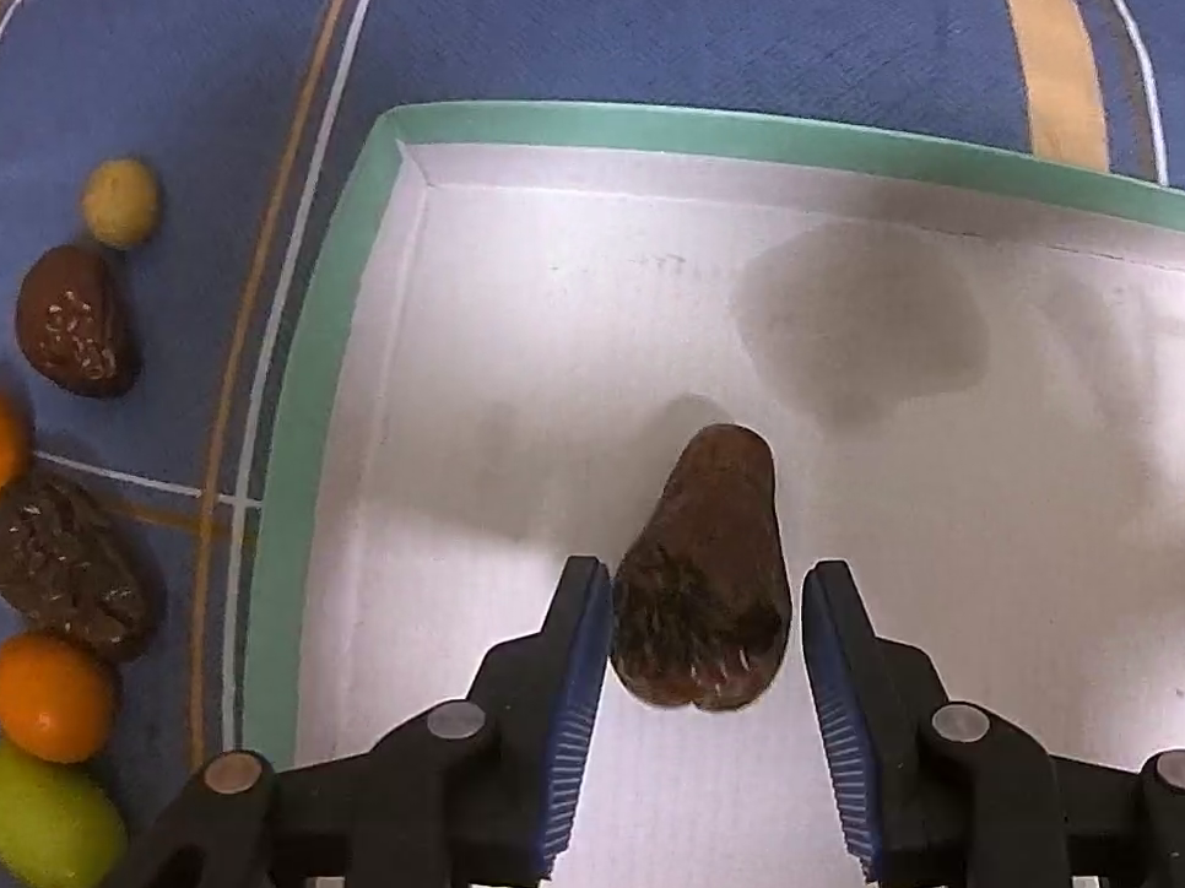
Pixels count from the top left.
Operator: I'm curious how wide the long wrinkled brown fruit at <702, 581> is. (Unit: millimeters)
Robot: 28
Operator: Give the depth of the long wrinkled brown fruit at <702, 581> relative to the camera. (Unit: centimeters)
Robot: 12.0
